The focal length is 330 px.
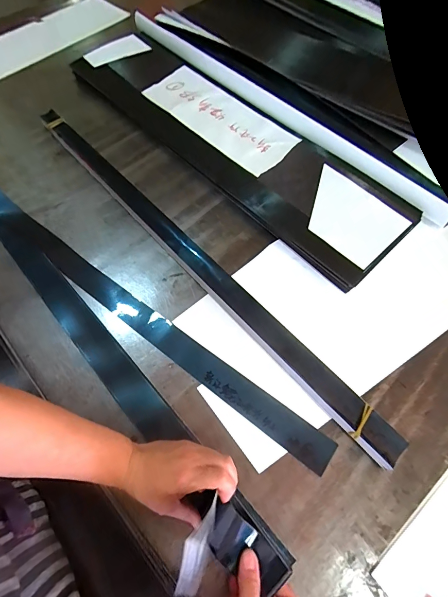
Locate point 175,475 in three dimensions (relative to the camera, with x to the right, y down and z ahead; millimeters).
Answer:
(-54, 196, 365)

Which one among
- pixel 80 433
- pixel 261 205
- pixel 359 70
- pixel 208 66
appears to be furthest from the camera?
pixel 359 70

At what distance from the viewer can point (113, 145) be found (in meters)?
0.707

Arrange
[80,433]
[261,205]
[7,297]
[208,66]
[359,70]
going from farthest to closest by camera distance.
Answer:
1. [359,70]
2. [208,66]
3. [261,205]
4. [7,297]
5. [80,433]

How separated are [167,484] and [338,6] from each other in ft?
4.729

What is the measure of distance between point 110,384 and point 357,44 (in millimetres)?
1453

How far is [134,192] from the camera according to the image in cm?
64.8

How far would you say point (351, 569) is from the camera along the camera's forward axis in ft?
1.286

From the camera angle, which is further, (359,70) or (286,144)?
(359,70)

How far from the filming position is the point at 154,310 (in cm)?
54.1

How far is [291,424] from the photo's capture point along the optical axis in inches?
18.15

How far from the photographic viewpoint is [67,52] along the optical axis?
2.790ft

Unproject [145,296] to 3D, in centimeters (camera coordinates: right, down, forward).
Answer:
(-13.1, -0.3, 55.1)

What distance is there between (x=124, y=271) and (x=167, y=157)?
28.2 cm

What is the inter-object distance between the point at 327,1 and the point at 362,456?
1.351 meters

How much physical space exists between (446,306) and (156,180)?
58.3 cm

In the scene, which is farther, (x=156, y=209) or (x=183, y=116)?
(x=183, y=116)

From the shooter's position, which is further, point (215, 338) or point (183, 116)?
point (183, 116)

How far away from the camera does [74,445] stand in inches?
13.31

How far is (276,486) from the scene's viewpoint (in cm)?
43.0

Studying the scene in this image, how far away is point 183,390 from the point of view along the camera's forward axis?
18.93 inches

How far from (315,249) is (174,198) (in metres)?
0.289

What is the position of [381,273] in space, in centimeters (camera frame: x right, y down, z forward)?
(27.0, -4.4, 56.5)
